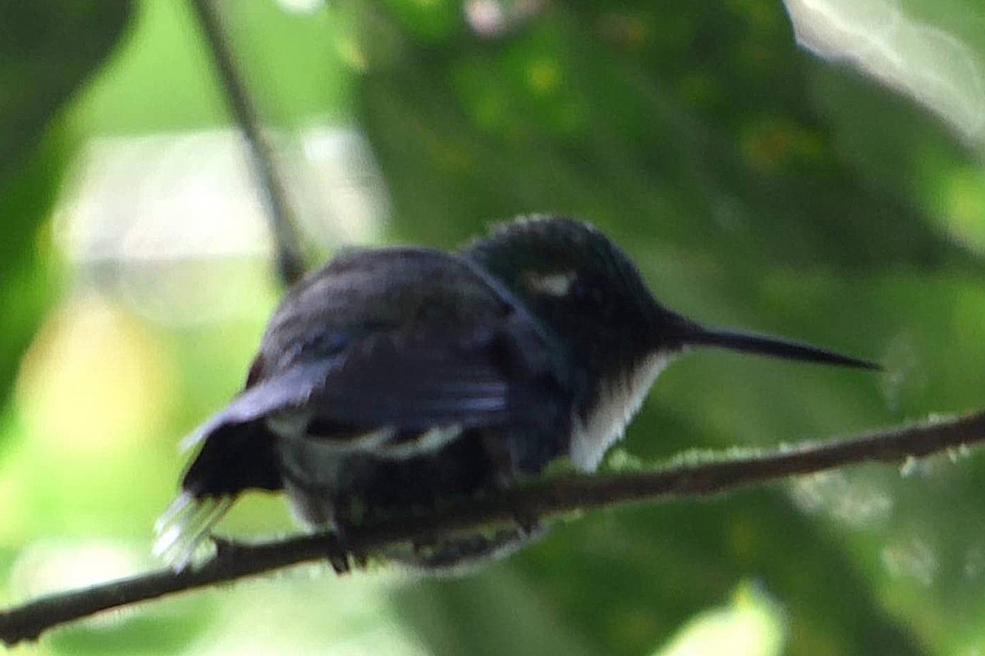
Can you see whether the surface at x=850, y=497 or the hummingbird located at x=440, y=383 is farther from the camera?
surface at x=850, y=497
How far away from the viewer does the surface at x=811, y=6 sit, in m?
0.242
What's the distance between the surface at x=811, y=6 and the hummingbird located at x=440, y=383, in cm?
7.8
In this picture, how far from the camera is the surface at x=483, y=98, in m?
0.246
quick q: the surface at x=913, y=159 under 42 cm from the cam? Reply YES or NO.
YES.
